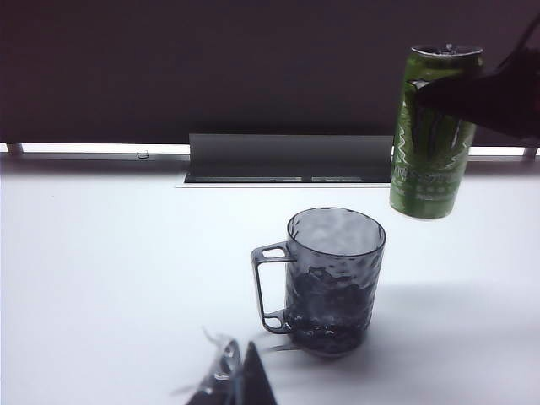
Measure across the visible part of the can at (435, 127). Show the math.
Physical span ≈ 14.7 cm
Edge pixels: (422, 218), (447, 44)
Span in pixels = √((447 - 422)² + (218 - 44)²) = 176 px
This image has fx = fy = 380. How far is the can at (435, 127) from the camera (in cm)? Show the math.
Distance = focal length · physical span / span in pixels = 380 · 14.7 / 176 = 31.7 cm
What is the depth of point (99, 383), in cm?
27.8
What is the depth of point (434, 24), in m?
0.638
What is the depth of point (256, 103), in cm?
67.5
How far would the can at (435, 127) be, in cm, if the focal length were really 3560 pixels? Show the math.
Distance = focal length · physical span / span in pixels = 3560 · 14.7 / 176 = 297.3 cm
